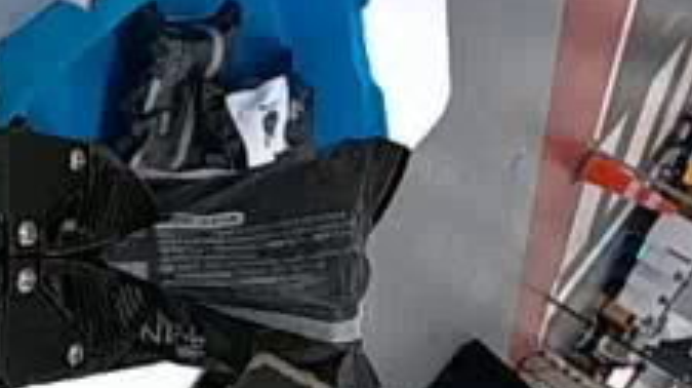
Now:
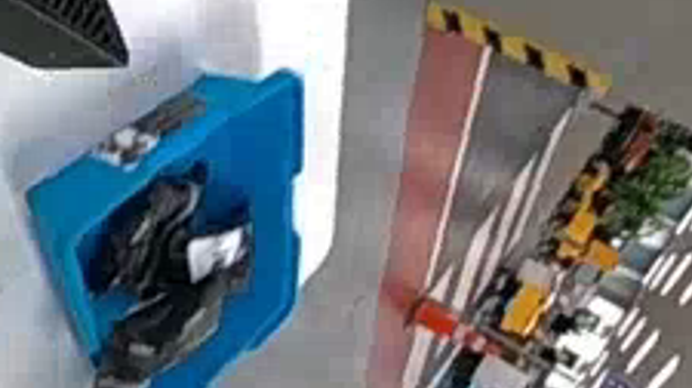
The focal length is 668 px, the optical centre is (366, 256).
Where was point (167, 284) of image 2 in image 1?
[213, 157]
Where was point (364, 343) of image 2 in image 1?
[524, 202]
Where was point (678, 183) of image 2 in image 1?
out of view
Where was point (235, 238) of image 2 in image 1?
[282, 93]
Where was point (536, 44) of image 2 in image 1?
out of view
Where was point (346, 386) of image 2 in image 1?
[505, 246]
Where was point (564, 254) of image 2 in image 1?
out of view
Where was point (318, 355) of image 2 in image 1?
[474, 216]
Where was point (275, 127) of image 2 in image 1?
out of view
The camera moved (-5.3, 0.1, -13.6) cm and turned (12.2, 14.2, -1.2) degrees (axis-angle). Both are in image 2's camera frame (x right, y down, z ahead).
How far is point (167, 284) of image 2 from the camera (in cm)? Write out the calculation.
In image 1: (213, 157)
Lens distortion: small
Corrected for the turn = (213, 157) rotated by (-12.2, -14.2, 1.2) degrees = (27, 293)
Shift in x = 27 − 167 = -140 px
Pixels from centre = 27 − 366 = -339 px
Depth = (focal length × move right − pixels from centre × move ahead) / shift = (668 × (-5.3) − (-339) × (-13.6)) / (-140) = (-3540.4 − 4610.4) / (-140) = -8150.8 / (-140) = 58.2 cm
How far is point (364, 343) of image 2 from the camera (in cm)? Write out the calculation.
In image 1: (524, 202)
Lens distortion: small
Corrected for the turn = (524, 202) rotated by (-12.2, -14.2, 1.2) degrees = (355, 347)
Shift in x = 355 − 364 = -9 px, too small to triangulate
Estimated depth ≈ 441.7 cm
